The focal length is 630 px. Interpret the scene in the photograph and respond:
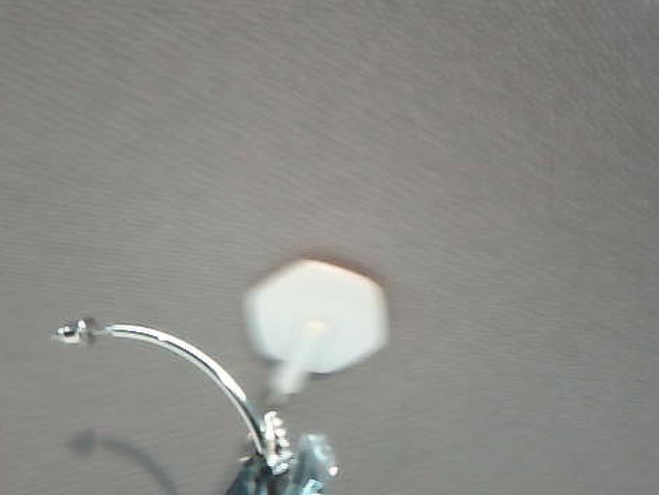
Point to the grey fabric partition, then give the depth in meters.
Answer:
[473, 110], 0.121 meters

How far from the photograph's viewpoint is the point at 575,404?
15.9 cm

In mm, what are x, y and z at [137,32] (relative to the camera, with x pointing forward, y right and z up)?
(114, -35, 39)

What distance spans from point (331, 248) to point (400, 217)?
17 mm

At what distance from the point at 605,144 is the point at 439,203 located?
0.114 feet

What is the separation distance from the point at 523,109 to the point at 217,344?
0.294 feet

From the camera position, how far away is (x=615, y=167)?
0.126 metres

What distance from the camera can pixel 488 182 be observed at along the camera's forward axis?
0.419ft

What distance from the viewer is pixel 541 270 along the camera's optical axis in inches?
5.45

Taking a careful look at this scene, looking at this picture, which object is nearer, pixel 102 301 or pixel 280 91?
pixel 280 91

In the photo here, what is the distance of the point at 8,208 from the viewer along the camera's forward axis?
0.446 ft

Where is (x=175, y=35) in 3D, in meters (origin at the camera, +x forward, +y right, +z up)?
(0.115, -0.028, 0.039)

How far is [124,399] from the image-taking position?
0.546 ft

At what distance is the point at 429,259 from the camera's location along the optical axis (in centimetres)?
13.9

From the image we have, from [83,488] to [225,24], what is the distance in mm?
138

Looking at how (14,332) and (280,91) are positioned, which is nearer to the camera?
(280,91)

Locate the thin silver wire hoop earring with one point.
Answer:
(210, 366)

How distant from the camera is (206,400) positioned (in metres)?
0.166
